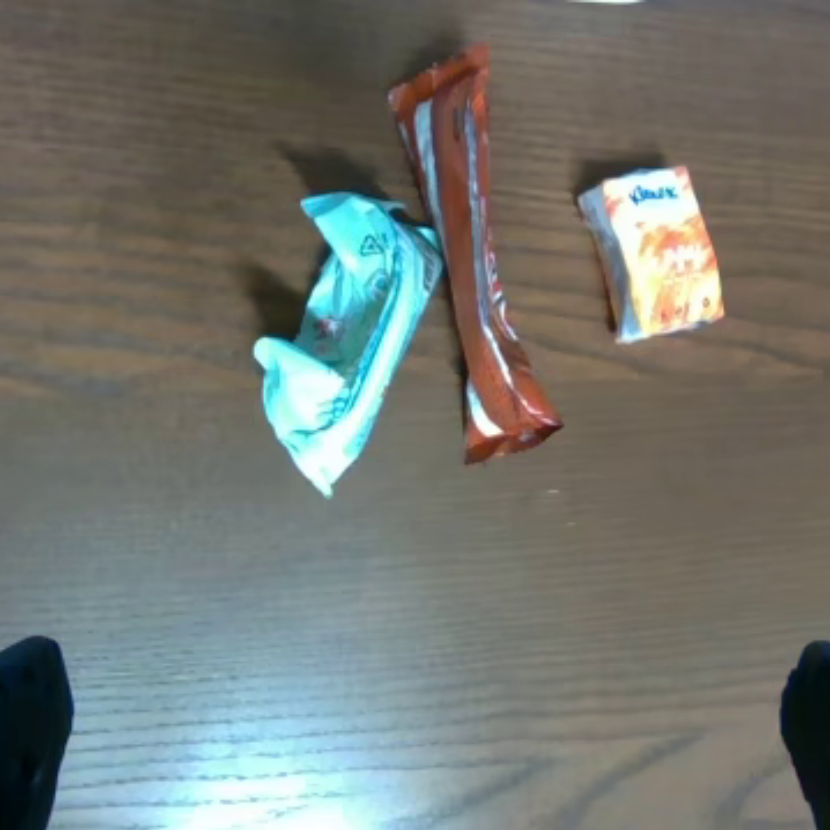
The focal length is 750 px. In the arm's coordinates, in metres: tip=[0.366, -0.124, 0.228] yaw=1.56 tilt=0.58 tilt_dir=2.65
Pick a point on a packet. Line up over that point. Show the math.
Packet: at (440, 102)
Where the gripper would land: (257, 522)
Error right in the picture ≈ 0.069 m
Error up in the picture ≈ 0.178 m
Picture right, in the arm's axes = (cos(yaw), sin(yaw)) = (cos(1.56), sin(1.56)) = (0.011, 1.000)
Picture up, in the arm's axes = (-sin(yaw), cos(yaw)) = (-1.000, 0.011)
Move = error right · picture right + error up · picture up = 0.069 · (0.011, 1.000) + 0.178 · (-1.000, 0.011) = (-0.177, 0.071) m
Target = tip + move = (0.366, -0.124) + (-0.177, 0.071) = (0.189, -0.053) m
Distance to move = √((-0.177)² + 0.071²) = 0.191 m
Already lined up (within 0.02 m)? 0.191 ≥ 0.02, so no
